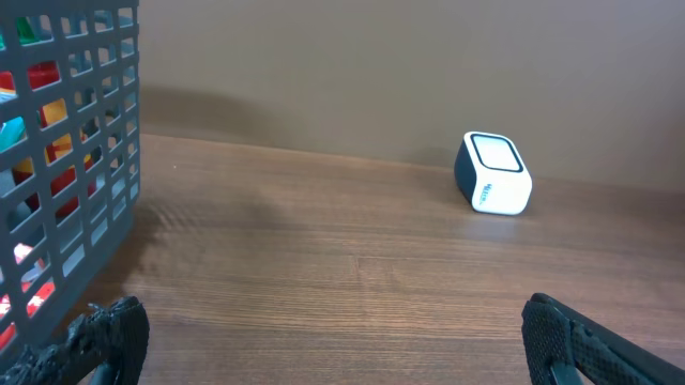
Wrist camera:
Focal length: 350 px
What's the z-distance of the spot at x=505, y=314 from the camera?
Answer: 0.348 m
Given the spot at x=551, y=243 and the spot at x=559, y=51, return the one closer to the camera.
Answer: the spot at x=551, y=243
Farther one, the spot at x=225, y=279 or the spot at x=77, y=120?
Answer: the spot at x=225, y=279
Give me the range from the camera to the spot at x=553, y=317.
Answer: 0.078 m
Distance of the spot at x=225, y=279 relative to the spot at x=559, y=51?
Answer: 0.617 m
what depth is the spot at x=79, y=258 at
Answer: 0.273 m
